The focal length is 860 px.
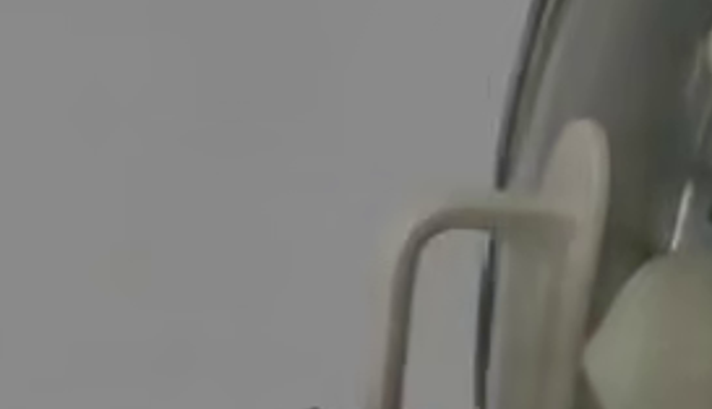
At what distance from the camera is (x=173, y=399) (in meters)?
0.492

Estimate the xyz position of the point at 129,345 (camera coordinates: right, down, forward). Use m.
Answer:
(-0.131, 0.081, 0.487)

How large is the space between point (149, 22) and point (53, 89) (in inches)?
2.58

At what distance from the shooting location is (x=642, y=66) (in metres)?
0.283

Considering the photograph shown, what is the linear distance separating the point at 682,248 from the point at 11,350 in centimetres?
36.7

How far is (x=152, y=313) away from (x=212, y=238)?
0.056m

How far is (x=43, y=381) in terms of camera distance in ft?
1.589

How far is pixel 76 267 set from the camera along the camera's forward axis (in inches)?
18.94

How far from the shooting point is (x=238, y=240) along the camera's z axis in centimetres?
48.9

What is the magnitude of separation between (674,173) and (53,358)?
354 millimetres

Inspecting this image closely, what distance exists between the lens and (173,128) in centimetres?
48.0

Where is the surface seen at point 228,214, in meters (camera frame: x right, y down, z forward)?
(-0.073, 0.006, 0.487)

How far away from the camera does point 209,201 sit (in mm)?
486

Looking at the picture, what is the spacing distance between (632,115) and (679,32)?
3.1 centimetres

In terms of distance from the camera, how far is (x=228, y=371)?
0.494 meters

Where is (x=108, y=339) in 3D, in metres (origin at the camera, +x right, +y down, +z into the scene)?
(-0.143, 0.078, 0.486)

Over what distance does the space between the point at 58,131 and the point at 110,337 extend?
0.395 ft

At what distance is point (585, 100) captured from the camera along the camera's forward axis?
29.2cm
